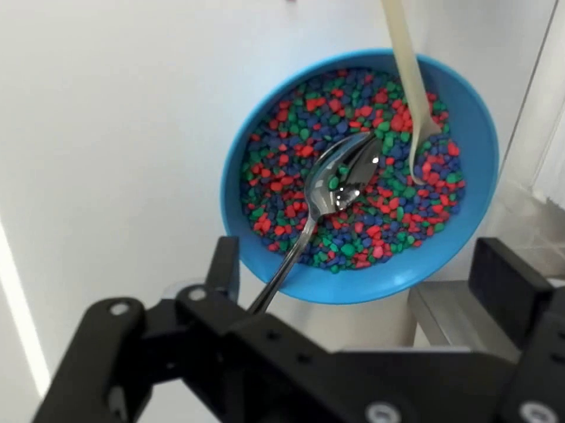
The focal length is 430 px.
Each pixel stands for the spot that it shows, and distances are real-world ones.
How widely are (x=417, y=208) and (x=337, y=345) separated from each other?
0.623 ft

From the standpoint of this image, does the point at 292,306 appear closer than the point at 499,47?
No

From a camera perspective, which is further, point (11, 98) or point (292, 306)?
point (292, 306)

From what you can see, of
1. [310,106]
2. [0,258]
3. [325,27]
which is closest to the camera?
[310,106]

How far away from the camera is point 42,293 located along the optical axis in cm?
35.4

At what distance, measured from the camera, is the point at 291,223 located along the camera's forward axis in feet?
0.998

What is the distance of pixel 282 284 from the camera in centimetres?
29.9

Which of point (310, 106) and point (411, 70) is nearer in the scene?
point (411, 70)

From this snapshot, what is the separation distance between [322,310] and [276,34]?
24.6cm

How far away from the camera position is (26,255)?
333 millimetres

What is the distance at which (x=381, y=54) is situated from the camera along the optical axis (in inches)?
8.90

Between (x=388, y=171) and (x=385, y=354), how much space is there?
0.686ft

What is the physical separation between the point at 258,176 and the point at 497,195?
0.691 feet

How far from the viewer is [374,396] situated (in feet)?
0.237

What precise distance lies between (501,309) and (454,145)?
16.7 cm

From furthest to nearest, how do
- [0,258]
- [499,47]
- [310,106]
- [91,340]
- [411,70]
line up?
[0,258] > [499,47] > [310,106] > [411,70] > [91,340]

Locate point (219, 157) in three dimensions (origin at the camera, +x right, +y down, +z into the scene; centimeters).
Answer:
(-4.6, -3.9, 31.4)

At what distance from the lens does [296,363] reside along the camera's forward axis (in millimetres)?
83

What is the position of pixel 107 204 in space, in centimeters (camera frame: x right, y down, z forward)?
(-13.1, -0.5, 32.0)

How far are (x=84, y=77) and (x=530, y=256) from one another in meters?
0.396

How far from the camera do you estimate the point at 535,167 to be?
0.352m

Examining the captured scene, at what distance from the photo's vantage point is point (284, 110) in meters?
0.255

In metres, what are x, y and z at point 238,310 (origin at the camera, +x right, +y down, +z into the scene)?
(-0.011, 0.025, 0.108)
